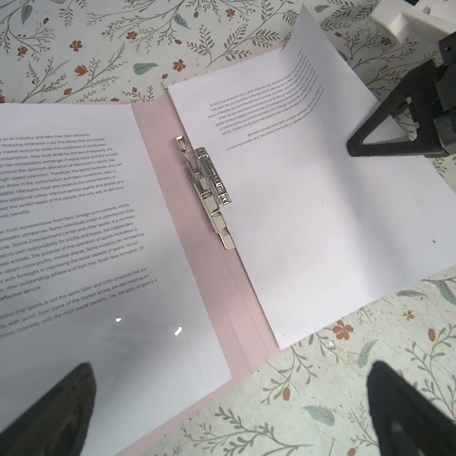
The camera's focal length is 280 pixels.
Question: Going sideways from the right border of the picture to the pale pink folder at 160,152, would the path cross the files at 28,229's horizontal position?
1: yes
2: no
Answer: 2: no

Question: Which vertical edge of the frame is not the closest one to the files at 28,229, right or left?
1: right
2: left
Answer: 1: right

